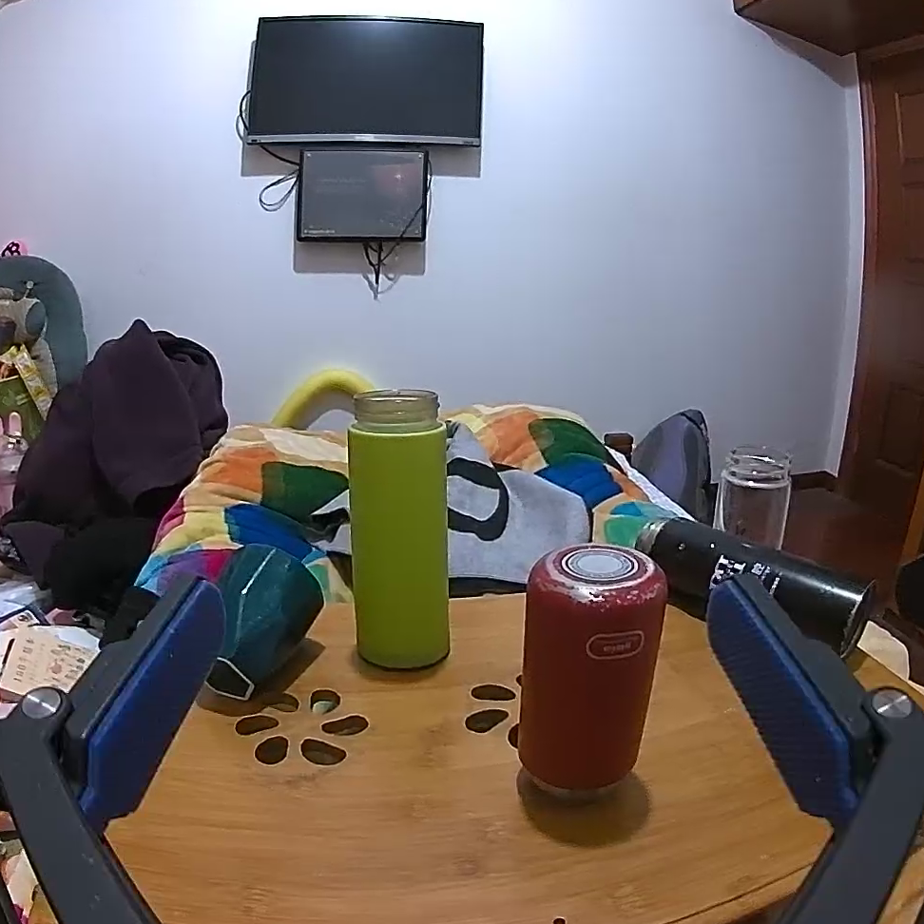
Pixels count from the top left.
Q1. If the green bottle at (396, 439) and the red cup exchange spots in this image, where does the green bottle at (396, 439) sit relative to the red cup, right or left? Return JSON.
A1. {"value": "right"}

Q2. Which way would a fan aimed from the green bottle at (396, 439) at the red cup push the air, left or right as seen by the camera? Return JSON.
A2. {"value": "right"}

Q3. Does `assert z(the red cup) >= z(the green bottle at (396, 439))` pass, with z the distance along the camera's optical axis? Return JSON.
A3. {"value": "no"}

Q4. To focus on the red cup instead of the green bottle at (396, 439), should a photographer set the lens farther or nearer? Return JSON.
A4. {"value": "nearer"}

